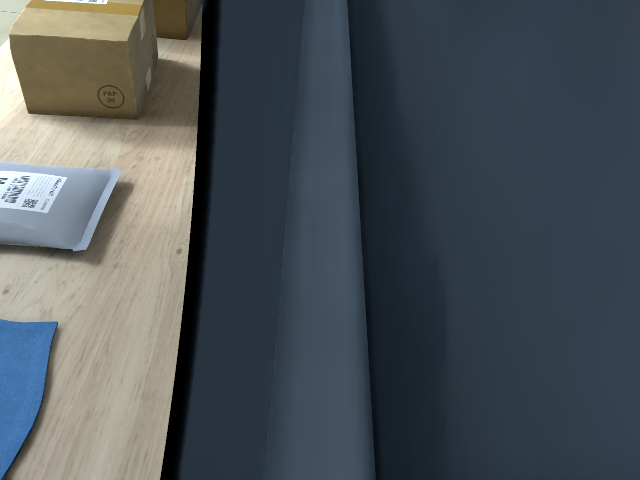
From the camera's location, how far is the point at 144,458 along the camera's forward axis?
0.54 meters

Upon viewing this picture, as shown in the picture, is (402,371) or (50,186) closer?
(402,371)

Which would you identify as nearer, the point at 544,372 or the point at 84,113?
the point at 544,372

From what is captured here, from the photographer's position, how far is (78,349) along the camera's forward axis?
0.62 m

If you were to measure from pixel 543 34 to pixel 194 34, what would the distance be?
100.2cm

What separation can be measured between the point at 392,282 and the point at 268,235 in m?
0.72

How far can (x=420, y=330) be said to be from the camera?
24.33 inches

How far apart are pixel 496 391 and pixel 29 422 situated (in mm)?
441

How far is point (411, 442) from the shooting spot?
61.6cm

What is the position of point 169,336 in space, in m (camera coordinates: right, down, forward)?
(-0.173, 0.111, 0.642)

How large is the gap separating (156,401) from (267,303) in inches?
19.92

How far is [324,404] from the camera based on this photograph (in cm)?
87.5

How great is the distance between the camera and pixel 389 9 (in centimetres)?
104.4

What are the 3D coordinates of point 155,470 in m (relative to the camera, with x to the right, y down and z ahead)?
(-0.156, 0.218, 0.531)

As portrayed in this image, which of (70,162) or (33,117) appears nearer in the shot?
(70,162)

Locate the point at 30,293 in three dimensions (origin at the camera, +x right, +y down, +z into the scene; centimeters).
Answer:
(-34.4, 6.4, 66.6)

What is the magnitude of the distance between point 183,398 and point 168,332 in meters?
0.66

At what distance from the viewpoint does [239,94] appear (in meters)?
0.03

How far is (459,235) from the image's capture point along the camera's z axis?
50.8 cm

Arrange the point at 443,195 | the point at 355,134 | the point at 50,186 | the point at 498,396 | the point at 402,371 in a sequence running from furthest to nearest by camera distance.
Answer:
the point at 355,134
the point at 50,186
the point at 402,371
the point at 443,195
the point at 498,396

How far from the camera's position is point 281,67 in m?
0.09

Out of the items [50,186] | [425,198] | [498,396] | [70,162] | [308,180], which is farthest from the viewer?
[308,180]

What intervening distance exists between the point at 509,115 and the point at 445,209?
160mm
